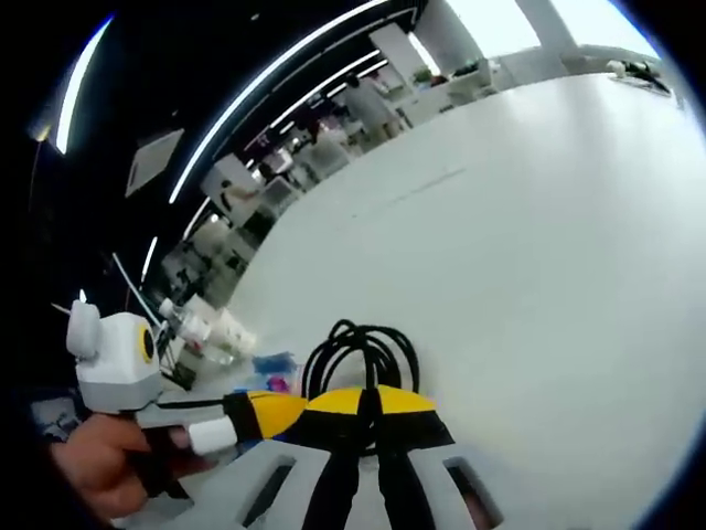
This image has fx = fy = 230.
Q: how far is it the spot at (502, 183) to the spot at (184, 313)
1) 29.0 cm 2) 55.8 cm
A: 2
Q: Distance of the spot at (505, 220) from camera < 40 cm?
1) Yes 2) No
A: 1
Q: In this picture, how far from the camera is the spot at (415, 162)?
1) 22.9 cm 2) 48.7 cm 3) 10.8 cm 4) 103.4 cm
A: 2
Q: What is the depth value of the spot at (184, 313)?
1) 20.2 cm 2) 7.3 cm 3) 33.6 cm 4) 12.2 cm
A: 3
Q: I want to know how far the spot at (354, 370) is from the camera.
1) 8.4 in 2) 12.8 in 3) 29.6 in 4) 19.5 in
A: 1
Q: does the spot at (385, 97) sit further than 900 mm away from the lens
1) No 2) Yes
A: 2
